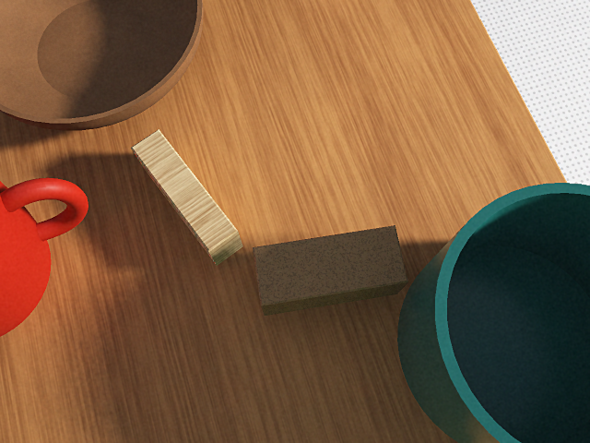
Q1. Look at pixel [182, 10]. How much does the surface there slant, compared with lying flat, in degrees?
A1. 39°.

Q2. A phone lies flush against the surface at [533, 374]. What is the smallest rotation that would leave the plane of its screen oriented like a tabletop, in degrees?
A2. 0°.

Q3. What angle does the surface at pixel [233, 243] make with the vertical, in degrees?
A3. 0°.

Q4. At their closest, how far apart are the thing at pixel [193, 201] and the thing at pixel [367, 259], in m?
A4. 0.012 m.

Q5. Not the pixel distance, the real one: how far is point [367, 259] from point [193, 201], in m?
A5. 0.091 m.

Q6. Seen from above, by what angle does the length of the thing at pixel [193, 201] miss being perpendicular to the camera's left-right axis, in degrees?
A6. 38°.

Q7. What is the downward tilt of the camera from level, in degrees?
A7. 72°.

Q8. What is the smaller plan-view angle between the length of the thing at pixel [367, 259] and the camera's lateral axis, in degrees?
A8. 9°.

